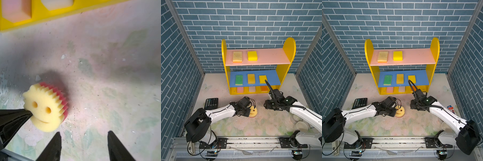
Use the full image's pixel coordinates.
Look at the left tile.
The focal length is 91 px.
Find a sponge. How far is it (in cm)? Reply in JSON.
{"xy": [45, 108], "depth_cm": 19.2}
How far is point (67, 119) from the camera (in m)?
0.244
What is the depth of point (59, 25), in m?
0.233
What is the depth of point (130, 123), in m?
0.196
